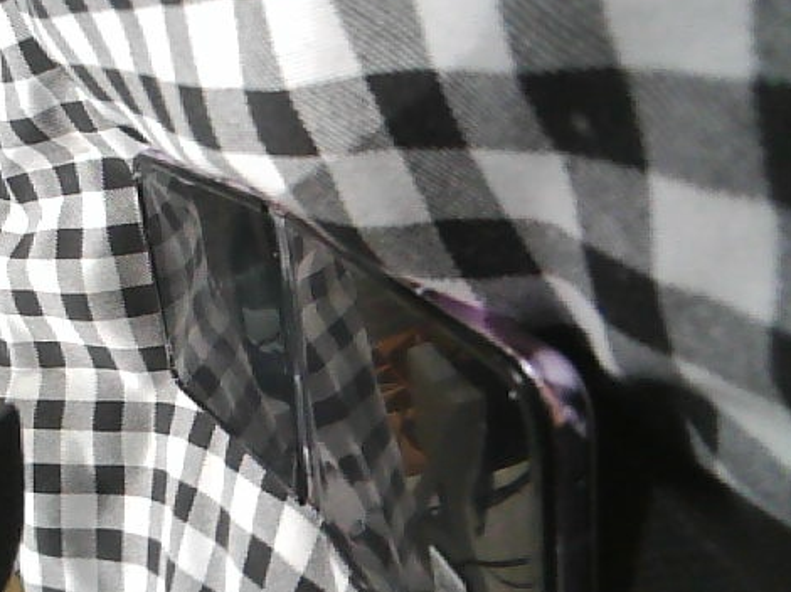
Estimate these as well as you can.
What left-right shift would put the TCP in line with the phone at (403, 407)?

Right: 1.3 cm

